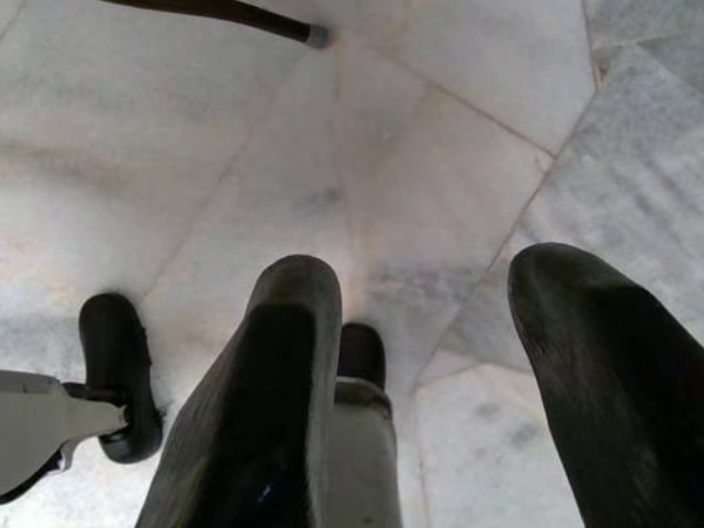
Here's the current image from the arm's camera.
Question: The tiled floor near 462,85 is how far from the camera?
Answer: 25.0 inches

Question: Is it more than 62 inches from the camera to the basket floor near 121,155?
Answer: I don't see the basket floor anywhere in the frame.

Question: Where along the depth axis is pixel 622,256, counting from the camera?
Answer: 24.9 inches

